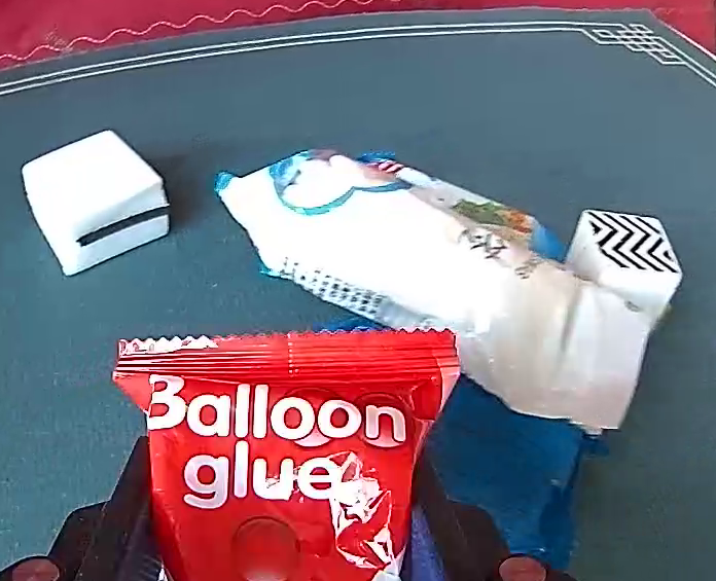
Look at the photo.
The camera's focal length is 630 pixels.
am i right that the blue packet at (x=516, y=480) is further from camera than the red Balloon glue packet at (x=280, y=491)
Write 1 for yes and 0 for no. 1
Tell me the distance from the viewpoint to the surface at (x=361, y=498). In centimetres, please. 9.8cm
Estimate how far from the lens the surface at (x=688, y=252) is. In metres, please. 0.265m
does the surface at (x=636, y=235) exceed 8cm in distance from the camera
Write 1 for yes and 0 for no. 1
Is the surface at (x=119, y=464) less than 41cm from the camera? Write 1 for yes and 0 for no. 1
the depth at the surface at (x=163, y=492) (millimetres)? 94mm
